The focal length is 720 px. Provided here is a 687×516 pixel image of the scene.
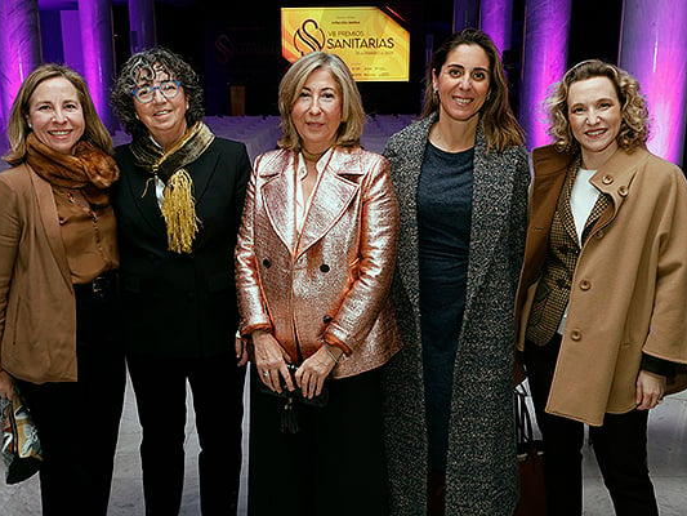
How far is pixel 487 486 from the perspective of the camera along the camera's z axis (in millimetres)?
2250

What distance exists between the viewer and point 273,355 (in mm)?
2039

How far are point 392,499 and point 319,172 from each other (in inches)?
42.4

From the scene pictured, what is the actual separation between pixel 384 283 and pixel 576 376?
64cm

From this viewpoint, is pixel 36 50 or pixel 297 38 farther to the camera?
pixel 297 38

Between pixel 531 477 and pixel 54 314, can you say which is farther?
pixel 531 477

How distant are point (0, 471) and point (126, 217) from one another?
169 centimetres

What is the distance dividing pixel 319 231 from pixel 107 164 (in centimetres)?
73

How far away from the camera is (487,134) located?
2.19m

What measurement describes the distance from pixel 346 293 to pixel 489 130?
0.68 meters

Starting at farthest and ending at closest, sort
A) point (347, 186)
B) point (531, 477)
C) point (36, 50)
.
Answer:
point (36, 50)
point (531, 477)
point (347, 186)

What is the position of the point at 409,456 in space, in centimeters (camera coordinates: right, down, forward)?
(21, 62, 226)

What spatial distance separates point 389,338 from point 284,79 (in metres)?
0.81

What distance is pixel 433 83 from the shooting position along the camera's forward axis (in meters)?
2.27

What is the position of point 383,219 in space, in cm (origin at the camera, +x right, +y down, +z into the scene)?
(11, -11, 204)

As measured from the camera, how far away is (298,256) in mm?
2022

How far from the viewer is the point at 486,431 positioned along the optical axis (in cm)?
222

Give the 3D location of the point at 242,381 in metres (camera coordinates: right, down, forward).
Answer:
(-0.34, 0.41, 2.41)

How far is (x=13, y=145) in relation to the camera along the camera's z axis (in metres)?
2.18

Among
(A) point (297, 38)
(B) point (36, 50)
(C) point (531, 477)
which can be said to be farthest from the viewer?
(A) point (297, 38)

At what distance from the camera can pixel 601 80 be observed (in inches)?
82.9

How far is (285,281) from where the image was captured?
206cm

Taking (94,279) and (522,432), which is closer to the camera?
(94,279)
